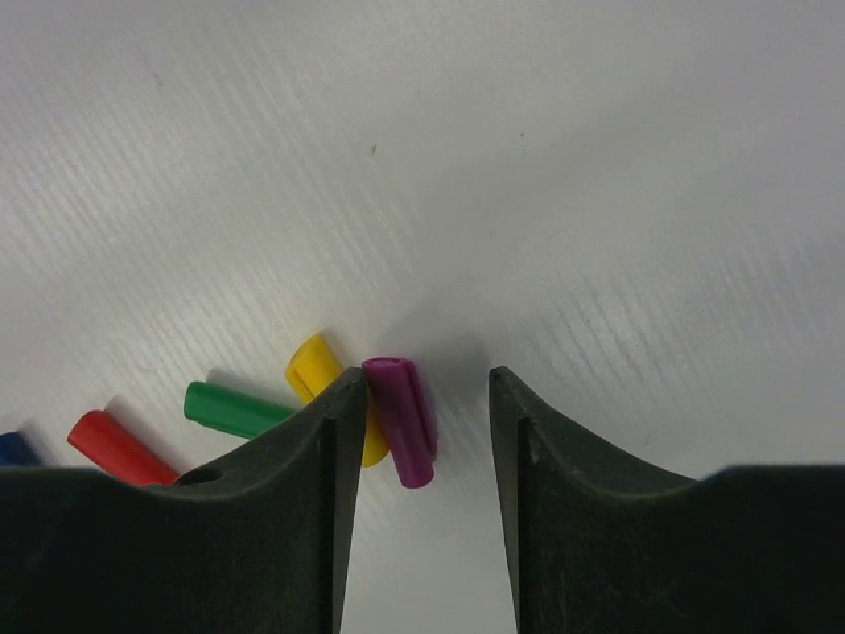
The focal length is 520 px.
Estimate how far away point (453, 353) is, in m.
0.157
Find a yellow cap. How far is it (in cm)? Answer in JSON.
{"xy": [312, 369], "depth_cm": 15.0}
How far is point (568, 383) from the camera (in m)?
0.159
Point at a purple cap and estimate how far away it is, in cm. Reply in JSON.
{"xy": [405, 422], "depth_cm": 15.2}
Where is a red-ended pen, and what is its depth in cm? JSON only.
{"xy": [98, 435], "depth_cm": 15.4}
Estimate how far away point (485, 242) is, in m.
0.149
